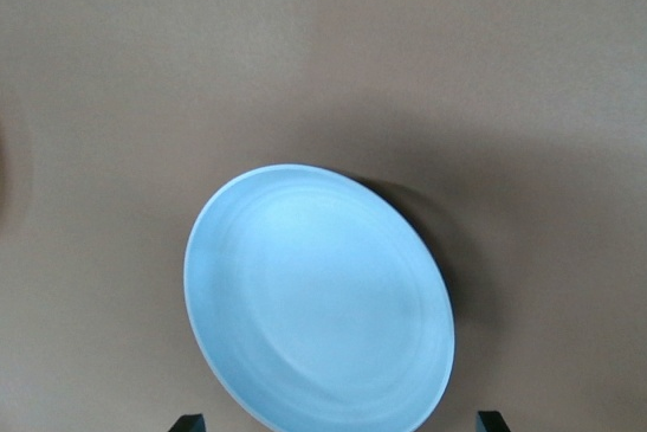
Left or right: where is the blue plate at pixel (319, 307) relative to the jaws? left
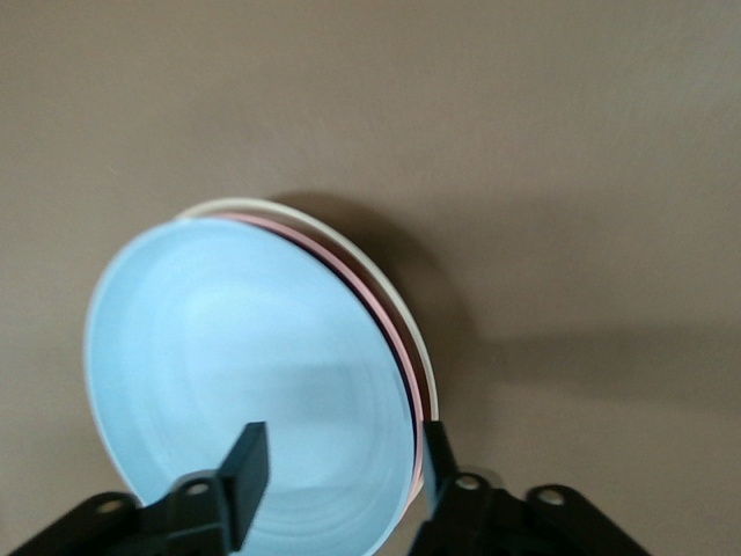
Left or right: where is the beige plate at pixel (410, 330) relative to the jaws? right
